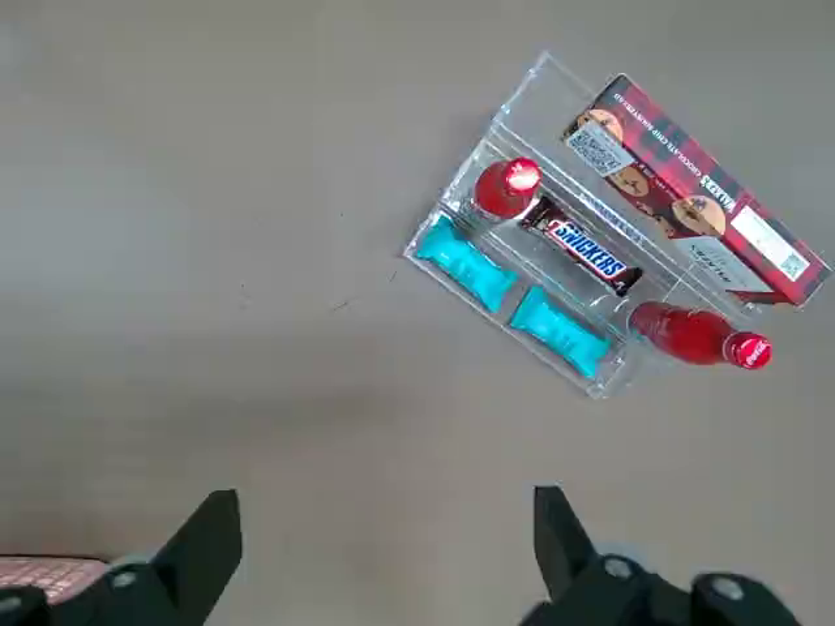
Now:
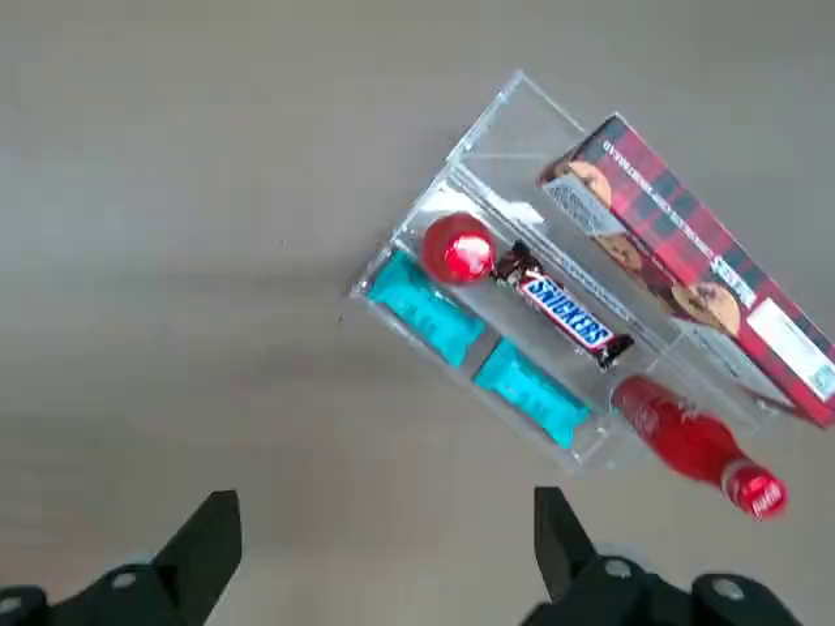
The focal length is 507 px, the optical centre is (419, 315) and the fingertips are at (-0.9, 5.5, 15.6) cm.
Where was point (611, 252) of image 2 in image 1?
[622, 187]
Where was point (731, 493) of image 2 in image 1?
[728, 354]
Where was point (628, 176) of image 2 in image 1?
[634, 118]
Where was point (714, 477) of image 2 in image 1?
[715, 352]
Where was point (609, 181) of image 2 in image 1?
[621, 122]
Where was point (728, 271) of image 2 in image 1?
[713, 186]
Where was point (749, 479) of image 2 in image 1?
[742, 341]
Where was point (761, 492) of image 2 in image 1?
[751, 347]
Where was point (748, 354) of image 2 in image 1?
[733, 250]
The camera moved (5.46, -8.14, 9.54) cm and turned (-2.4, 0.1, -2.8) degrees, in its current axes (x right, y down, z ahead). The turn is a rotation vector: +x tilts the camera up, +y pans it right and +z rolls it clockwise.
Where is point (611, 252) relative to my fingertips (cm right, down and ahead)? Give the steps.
Same point in image 1: (622, 187)
Lens distortion: small
With the camera's turn undone = (622, 187) rotated by (2.4, -0.1, 2.8) degrees = (630, 174)
Parallax in y = 174 - 252 = -78 px
Pixels from centre = 174 - 315 = -141 px
Depth = (focal length * move down - pixels from centre * move ahead) / parallax = (507 * (-8.14) - (-141) * 9.54) / (-78) = (-4126.98 - (-1345.14)) / (-78) = -2781.84 / (-78) = 35.7 cm
Right of the camera = (x - centre x) * depth / focal length = (611 - 419) * 35.7 / 507 = 13.5 cm
Down from the camera = (y - centre y) * depth / focal length = (252 - 315) * 35.7 / 507 = -4.4 cm
From the fingertips = (right, down, depth) - fingertips = (13.5, -4.4, 35.7) - (-0.9, 5.5, 15.6) = (14.4, -9.9, 20.1) cm
If I closed now, would that point be between the fingertips? no
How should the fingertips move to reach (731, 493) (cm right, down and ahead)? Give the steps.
Same point in image 1: (728, 354)
Lens distortion: small
With the camera's turn undone = (728, 354) rotated by (2.4, -0.1, 2.8) degrees = (724, 348)
Parallax in y = 348 - 493 = -145 px
Pixels from centre = 348 - 315 = 33 px
Depth = (focal length * move down - pixels from centre * move ahead) / parallax = (507 * (-8.14) - 33 * 9.54) / (-145) = (-4126.98 - 314.82) / (-145) = -4441.8 / (-145) = 30.6 cm
Right of the camera ≈ 19.1 cm
Down from the camera ≈ 10.9 cm
From the fingertips = (right, down, depth) - fingertips = (19.1, 10.9, 30.6) - (-0.9, 5.5, 15.6) = (20.0, 5.4, 15.0) cm
If I closed now, would that point be between the fingertips? no
